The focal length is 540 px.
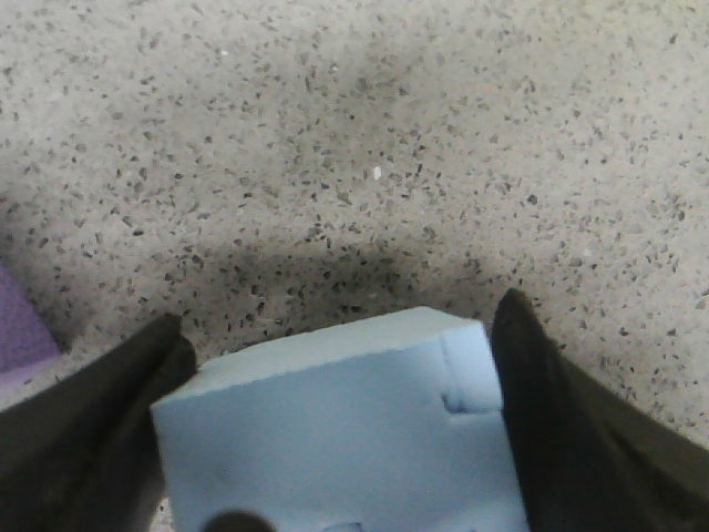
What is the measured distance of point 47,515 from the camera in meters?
0.068

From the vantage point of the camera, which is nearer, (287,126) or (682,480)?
(682,480)

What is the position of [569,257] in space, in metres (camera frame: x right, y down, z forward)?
(0.062, 0.005, 0.158)

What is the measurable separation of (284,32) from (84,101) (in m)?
0.060

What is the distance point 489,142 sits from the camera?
0.525ft

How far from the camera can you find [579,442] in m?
0.080

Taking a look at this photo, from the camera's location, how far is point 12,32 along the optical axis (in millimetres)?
156

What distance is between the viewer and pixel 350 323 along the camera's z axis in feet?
0.489

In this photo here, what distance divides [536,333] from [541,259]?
6.4 centimetres

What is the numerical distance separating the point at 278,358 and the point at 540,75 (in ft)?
0.374

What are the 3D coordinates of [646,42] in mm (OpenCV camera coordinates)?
(87, -60, 164)

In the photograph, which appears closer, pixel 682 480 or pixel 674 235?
pixel 682 480

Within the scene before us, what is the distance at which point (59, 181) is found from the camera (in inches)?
6.04

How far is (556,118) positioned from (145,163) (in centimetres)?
12.0

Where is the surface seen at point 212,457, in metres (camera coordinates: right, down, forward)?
(-0.024, 0.037, 0.093)

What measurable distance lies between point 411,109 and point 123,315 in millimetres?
100

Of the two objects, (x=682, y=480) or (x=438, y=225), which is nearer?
(x=682, y=480)

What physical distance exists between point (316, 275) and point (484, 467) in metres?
0.075

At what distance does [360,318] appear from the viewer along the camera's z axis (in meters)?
0.154

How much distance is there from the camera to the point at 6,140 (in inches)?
6.05

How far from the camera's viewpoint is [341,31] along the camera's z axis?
161 mm
